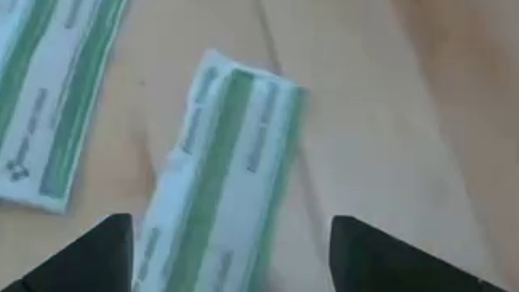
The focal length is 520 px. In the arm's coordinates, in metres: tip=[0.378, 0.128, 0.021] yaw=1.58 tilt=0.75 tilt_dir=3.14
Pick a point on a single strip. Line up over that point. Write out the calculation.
Single strip: at (213, 217)
Where the gripper would land: (222, 261)
Gap right in the picture ≈ -0.002 m
Gap up in the picture ≈ 0.011 m
Picture right, in the arm's axes = (cos(yaw), sin(yaw)) = (cos(1.58), sin(1.58)) = (-0.009, 1.000)
Picture up, in the arm's axes = (-sin(yaw), cos(yaw)) = (-1.000, -0.009)
Move = gap right × picture right + gap up × picture up = -0.002 × (-0.009, 1.000) + 0.011 × (-1.000, -0.009) = (-0.011, -0.002) m
Goal = tip + move = (0.378, 0.128) + (-0.011, -0.002) = (0.367, 0.126) m
Length of the move = √((-0.011)² + (-0.002)²) = 0.011 m
Lined up to begin with (within 0.02 m)? 0.011 < 0.02, so yes
